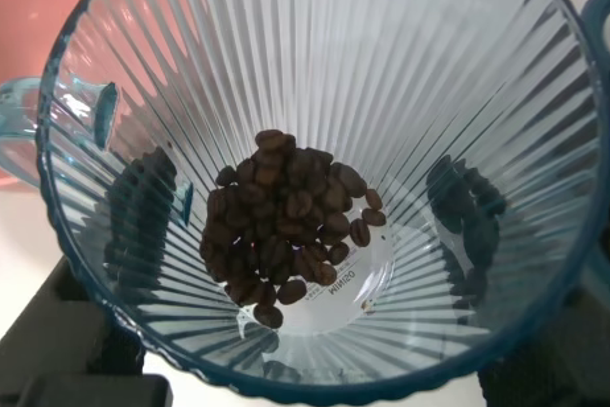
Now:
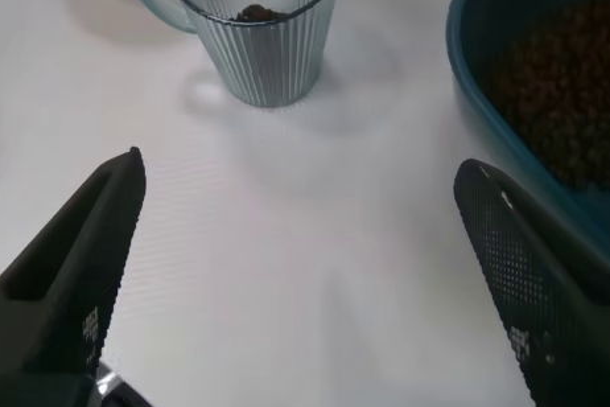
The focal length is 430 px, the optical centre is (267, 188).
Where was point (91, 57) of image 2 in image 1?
hidden
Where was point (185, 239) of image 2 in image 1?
out of view
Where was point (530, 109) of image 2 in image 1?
out of view
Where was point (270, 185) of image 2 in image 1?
out of view
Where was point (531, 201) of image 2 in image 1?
on the gripper
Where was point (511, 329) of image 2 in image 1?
on the gripper
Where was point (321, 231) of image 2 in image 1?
out of view
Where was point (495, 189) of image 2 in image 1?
on the gripper
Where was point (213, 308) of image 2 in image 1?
out of view
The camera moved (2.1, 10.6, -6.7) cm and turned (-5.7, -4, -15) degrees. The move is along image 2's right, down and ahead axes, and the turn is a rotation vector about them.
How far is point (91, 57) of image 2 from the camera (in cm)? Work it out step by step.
Same point in image 1: hidden, so can't triangulate
Estimated depth ≈ 31.2 cm
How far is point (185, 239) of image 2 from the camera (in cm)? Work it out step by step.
Same point in image 1: out of view, so can't triangulate
Estimated depth ≈ 27.6 cm
